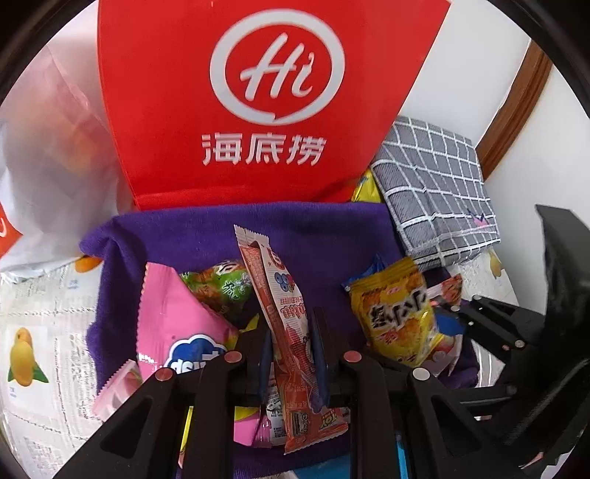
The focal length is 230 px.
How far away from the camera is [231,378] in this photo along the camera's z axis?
0.069 meters

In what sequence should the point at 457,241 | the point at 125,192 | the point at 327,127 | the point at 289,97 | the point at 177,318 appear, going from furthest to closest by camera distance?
the point at 457,241, the point at 125,192, the point at 327,127, the point at 289,97, the point at 177,318

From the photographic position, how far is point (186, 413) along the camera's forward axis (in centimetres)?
6.3

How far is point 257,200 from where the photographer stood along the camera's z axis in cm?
20.2

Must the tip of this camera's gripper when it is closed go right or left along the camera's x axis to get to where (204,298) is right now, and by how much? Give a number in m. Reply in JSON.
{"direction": "left", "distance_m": 0.052}

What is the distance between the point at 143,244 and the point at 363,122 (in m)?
0.211

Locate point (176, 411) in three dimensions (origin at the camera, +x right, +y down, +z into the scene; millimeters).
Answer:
(-39, 52, 56)

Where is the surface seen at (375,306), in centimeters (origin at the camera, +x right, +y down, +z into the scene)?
(5.2, 3.1, 13.2)

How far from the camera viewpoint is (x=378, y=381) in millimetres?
63

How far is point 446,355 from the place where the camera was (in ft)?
0.440

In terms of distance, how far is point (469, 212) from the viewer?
0.942 feet

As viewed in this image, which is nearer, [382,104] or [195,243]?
[382,104]

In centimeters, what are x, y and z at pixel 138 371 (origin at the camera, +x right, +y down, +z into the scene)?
(-9.8, 7.4, 10.6)

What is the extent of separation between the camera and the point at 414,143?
0.275m

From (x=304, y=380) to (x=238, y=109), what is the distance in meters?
0.160

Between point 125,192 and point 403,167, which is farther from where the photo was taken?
point 403,167

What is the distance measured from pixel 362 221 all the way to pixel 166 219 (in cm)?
19.4

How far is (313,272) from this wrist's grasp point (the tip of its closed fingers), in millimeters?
84

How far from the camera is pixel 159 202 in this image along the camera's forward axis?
169 mm

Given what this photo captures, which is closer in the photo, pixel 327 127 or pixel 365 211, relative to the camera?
pixel 327 127

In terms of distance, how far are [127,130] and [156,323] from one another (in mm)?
124

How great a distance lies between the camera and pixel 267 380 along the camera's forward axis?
77mm

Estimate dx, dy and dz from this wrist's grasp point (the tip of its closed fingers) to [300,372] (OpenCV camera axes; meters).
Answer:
(0.004, 0.020, -0.034)

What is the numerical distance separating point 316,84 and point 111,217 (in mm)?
206

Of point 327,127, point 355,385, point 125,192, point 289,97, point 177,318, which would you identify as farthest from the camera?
point 125,192

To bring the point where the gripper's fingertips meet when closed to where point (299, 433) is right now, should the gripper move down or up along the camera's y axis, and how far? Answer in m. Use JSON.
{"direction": "down", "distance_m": 0.049}

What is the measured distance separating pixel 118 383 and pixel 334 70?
9.56 inches
